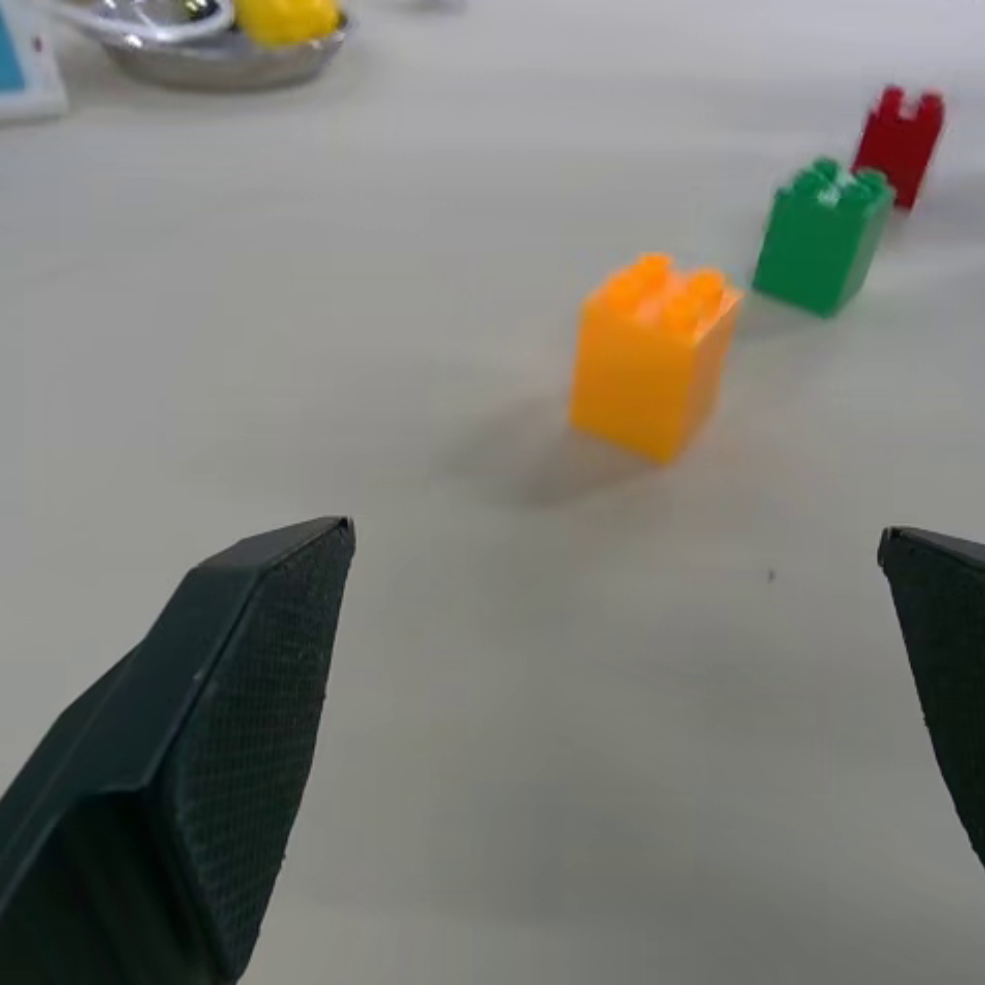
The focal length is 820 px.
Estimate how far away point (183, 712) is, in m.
0.060
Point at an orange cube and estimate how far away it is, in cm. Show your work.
Location: (657, 325)
Endpoints: (626, 445), (672, 264)
Span in the image = sqrt((672 - 626)^2 + (445 - 264)^2) = 187 px
True span ≈ 5.1 cm
Depth = focal length * true span / span in the image = 820 * 5.1 / 187 = 22.4 cm
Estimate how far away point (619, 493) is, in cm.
21.5
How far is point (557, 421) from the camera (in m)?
0.237
